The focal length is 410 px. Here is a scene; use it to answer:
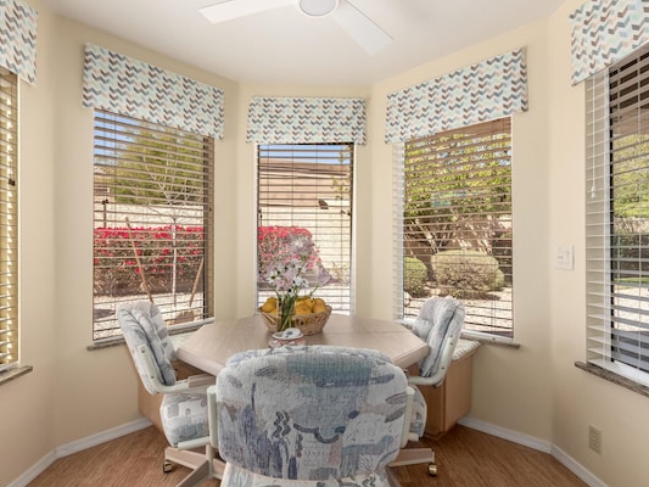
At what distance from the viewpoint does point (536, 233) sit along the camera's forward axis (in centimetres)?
243

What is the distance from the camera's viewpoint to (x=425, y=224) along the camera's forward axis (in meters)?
2.94

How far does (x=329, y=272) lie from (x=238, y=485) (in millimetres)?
2188

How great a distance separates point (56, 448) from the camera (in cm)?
217

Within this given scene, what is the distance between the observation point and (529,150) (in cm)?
246

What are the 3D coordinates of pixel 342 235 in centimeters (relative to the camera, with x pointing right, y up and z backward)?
(14, 6, -325)

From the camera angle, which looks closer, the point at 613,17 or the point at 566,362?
the point at 613,17

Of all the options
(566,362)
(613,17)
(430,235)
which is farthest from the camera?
(430,235)

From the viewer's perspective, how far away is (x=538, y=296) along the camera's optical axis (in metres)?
2.42

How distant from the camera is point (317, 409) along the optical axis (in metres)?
0.95

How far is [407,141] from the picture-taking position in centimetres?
305

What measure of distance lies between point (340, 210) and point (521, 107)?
1395mm

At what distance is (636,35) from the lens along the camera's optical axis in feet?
5.90

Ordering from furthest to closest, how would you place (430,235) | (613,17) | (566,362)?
(430,235) → (566,362) → (613,17)

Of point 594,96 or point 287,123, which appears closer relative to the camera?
point 594,96

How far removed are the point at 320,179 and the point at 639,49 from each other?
1983mm

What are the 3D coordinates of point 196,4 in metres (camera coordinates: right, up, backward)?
(-0.66, 1.24, -2.10)

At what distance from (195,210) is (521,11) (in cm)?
232

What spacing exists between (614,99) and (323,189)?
1.85 m

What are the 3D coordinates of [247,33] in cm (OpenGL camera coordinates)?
(-45, 124, -241)

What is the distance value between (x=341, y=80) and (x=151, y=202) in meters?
1.65

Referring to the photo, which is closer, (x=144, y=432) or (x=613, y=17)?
(x=613, y=17)

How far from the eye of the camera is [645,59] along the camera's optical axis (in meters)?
1.86
